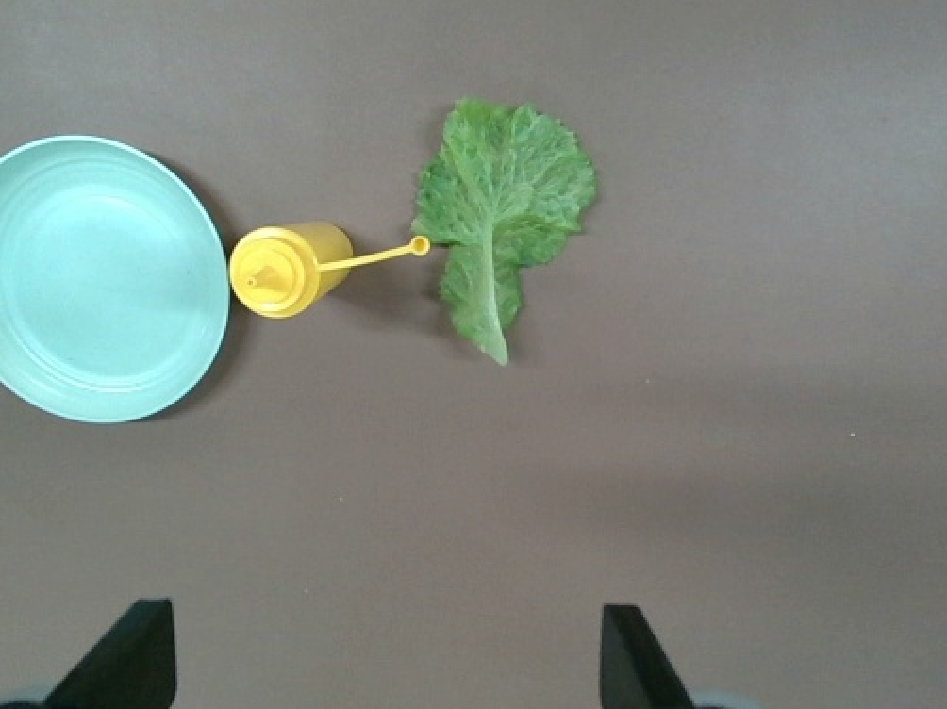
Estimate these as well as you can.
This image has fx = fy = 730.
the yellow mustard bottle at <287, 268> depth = 14.5 in
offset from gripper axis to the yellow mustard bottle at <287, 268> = Left: 2.6 in, up: 3.1 in
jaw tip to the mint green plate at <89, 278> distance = 17.5 in
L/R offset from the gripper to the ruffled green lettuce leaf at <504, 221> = Right: 2.2 in
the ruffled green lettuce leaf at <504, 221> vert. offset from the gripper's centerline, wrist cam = Up: 4.4 in
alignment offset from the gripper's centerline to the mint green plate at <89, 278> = Left: 9.4 in, up: 2.9 in
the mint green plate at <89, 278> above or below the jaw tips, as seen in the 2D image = Above
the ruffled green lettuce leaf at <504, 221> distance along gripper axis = 13.3 in
